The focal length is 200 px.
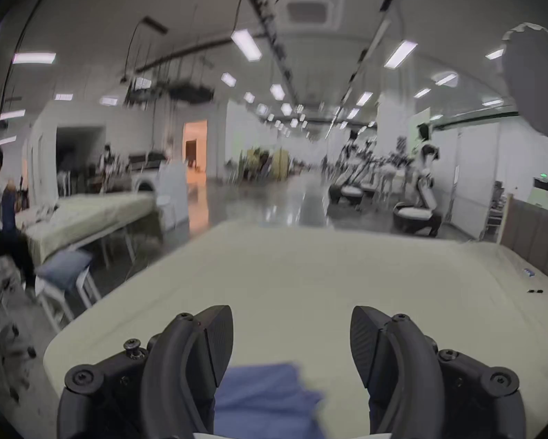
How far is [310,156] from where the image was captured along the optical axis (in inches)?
306.91

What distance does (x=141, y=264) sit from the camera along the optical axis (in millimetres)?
1511

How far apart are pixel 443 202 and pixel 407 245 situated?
3.26m

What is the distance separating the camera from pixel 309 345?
1.177 feet

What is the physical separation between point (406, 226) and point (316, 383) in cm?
262.4

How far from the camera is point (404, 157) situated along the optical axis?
6.571ft

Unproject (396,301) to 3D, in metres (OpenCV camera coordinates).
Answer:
(0.353, 0.241, 0.466)

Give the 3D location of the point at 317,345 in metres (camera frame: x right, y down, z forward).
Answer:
(0.089, 0.271, 0.358)

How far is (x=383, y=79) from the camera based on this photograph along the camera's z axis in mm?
4479

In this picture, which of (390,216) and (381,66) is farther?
(381,66)

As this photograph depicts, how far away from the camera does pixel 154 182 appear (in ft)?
6.87

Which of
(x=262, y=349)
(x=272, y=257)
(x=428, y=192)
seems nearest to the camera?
(x=262, y=349)

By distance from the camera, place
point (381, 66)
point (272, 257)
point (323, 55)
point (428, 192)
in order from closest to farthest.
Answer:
point (272, 257) < point (428, 192) < point (381, 66) < point (323, 55)

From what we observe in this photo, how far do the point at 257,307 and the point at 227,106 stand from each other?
745.2 centimetres

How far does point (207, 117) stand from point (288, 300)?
305.29 inches

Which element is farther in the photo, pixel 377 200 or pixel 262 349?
pixel 377 200

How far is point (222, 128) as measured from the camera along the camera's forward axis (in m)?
6.60

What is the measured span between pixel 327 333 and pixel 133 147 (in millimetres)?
7646

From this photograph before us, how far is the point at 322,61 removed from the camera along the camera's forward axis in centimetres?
562.7

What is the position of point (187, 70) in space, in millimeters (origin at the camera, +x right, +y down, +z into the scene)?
(-3519, -5789, 5817)

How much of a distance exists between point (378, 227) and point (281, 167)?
19.141 feet

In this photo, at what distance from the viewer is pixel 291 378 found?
28.1cm

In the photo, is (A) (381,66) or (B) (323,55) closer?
(A) (381,66)
